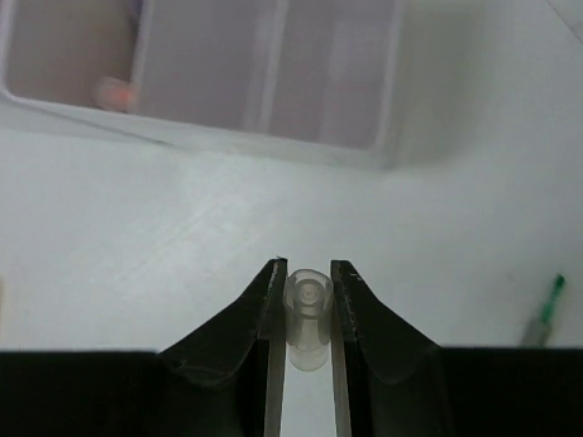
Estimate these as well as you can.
1. Tell me how far it is between the spot at pixel column 342, row 196 and the spot at pixel column 94, row 129. Report lengths in mm. No need to be exact.
147mm.
2. Please report the distance between the lens and the spot at pixel column 18, row 162. Report lengths in mm. No need to be exact.
360mm.
3. Depth estimate for the spot at pixel column 355, row 142, please. Report lengths in mm. No need to be exact.
284mm.
4. From the viewpoint of this shot, is the spot at pixel column 342, row 196 under 500mm away?
Yes.
5. How far off is the spot at pixel column 65, row 220 from whoever took this picture? Report lengths in mm. No need to be exact.
346mm.
6. the spot at pixel column 396, row 279 further than 500mm from cam
No.
